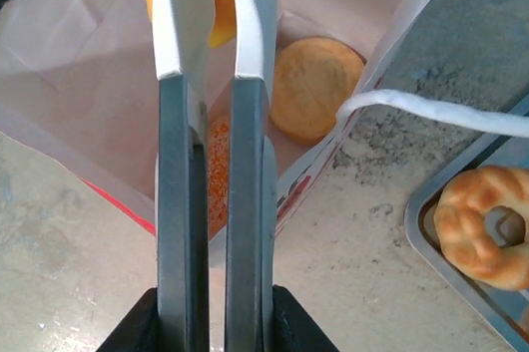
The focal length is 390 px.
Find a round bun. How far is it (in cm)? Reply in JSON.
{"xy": [475, 191], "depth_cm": 32.8}
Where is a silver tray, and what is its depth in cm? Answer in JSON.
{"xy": [502, 308], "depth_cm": 32.7}
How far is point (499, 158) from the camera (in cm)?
35.4
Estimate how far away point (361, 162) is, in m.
0.37
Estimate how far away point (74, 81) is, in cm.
18.7
